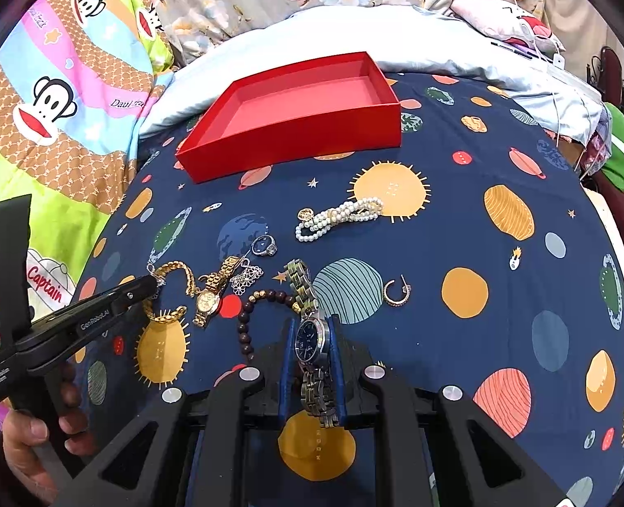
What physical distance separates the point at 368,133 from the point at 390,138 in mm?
23

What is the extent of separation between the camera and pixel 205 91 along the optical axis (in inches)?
16.49

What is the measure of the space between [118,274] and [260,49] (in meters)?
0.70

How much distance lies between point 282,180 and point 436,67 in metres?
0.36

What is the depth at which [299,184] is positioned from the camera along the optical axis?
231 mm

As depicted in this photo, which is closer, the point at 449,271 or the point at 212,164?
the point at 449,271

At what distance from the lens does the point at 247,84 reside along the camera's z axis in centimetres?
37.1

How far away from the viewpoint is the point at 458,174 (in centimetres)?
19.5

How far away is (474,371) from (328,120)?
22.7cm

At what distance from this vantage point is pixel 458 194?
184 millimetres

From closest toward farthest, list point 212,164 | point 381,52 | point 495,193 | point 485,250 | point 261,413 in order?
point 261,413 → point 485,250 → point 495,193 → point 212,164 → point 381,52

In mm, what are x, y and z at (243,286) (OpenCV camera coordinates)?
(-52, 25, 188)

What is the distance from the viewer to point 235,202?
0.24 metres

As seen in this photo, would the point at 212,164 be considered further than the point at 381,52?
No

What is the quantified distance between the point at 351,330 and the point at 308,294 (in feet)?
0.14

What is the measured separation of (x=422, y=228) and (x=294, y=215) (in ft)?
0.34

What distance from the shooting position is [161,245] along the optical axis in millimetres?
240

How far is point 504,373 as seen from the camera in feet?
0.36

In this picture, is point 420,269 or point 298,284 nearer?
point 298,284

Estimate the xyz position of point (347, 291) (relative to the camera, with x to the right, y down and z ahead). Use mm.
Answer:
(24, 25, 166)

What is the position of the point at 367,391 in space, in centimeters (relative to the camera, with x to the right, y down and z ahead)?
(1.7, 4.1, 6.7)

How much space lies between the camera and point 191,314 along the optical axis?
0.609 feet

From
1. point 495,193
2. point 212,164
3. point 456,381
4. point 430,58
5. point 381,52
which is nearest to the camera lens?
point 456,381
